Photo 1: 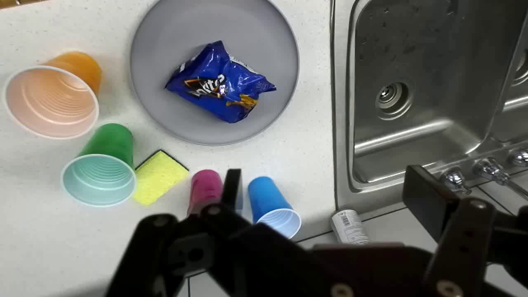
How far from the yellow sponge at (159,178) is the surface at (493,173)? It comes to 82.2 cm.
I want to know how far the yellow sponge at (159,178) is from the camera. Roughly 54.7 cm from the viewpoint.
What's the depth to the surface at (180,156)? Estimated at 55.7 cm.
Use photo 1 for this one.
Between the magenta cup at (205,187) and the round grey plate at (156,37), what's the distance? ~25.6 cm
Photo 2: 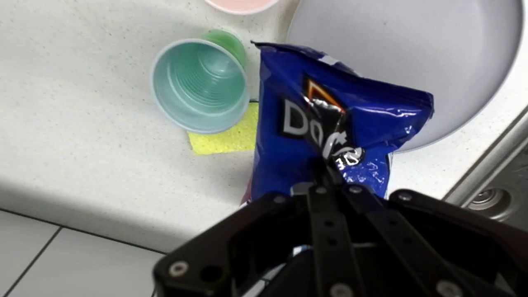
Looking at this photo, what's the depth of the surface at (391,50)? It's roughly 35.9 cm from the lens.
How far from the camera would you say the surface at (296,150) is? The camera is 16.6 cm from the surface at (296,150).
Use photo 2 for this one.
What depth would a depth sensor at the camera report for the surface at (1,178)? The surface at (1,178) sits about 51.0 cm away.
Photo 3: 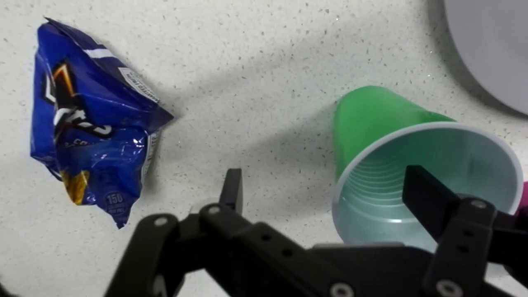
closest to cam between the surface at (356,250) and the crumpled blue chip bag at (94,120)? I'd say the surface at (356,250).
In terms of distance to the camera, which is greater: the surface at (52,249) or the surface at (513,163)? Looks like the surface at (52,249).
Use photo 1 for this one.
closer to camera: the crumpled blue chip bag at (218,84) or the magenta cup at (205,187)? the crumpled blue chip bag
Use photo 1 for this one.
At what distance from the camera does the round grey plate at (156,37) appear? Approximately 43.7 cm.
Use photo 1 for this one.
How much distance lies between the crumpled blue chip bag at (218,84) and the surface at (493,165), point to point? 76.1 cm
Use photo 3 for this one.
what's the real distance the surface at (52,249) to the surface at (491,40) ~48.1 cm
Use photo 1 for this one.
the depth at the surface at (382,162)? Somewhere near 77.8 cm.
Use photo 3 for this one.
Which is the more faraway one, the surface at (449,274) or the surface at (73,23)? The surface at (73,23) is farther.
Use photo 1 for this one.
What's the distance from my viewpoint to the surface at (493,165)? The depth is 78.7 cm.
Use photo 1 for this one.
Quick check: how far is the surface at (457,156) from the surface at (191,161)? Close to 66.4 cm.
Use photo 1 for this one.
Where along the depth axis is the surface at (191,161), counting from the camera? Estimated at 56.7 cm.
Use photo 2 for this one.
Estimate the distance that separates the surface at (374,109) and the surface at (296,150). ~4.6 cm
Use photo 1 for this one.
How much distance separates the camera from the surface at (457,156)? It's roughly 77.4 cm from the lens.
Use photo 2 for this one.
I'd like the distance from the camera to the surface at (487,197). It's about 67.6 cm away.
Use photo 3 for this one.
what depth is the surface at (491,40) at The camera is 22.0 cm from the surface at (491,40).
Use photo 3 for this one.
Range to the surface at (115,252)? Somewhere near 35.4 cm.
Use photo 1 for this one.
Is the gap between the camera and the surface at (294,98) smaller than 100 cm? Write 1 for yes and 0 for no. 1
